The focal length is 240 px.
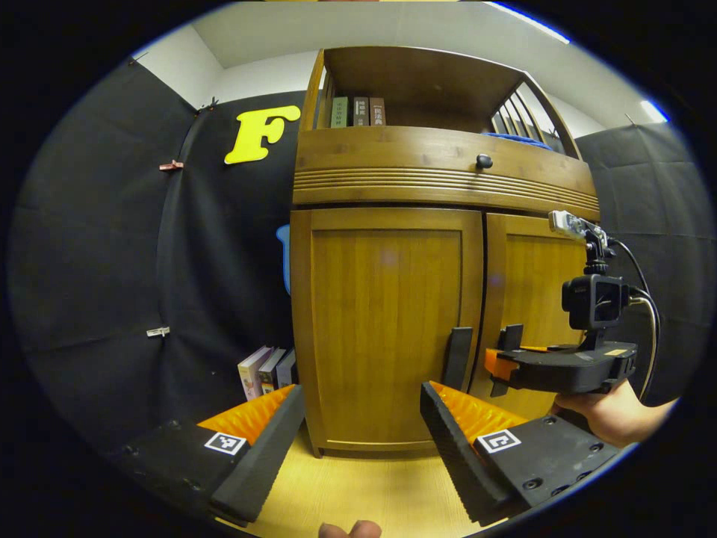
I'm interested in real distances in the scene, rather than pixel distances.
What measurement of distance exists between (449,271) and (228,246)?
0.73 meters

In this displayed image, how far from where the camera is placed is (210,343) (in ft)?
2.48

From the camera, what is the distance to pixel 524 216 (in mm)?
304

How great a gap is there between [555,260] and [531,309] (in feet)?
0.35

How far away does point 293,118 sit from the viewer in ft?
2.50

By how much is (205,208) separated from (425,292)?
2.703ft

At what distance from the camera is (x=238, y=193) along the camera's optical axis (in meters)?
0.75

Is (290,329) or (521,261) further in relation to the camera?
(290,329)

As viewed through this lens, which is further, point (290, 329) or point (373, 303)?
point (290, 329)

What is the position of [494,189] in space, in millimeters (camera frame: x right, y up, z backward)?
(209, 140, -306)

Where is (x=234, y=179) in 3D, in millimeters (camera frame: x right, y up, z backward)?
(-458, 378, -746)

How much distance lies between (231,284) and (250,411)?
76.8 cm

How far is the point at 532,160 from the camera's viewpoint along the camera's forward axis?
29.4 centimetres

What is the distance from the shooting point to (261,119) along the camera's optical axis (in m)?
0.75

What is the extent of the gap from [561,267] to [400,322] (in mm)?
305

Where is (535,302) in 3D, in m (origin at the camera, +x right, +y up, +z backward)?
(0.292, -0.062, -0.311)

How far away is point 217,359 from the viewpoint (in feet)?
2.51

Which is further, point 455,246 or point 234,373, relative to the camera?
point 234,373

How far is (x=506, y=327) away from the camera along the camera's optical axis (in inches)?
11.29

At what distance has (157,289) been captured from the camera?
64.4 centimetres

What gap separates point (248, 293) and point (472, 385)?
0.74m
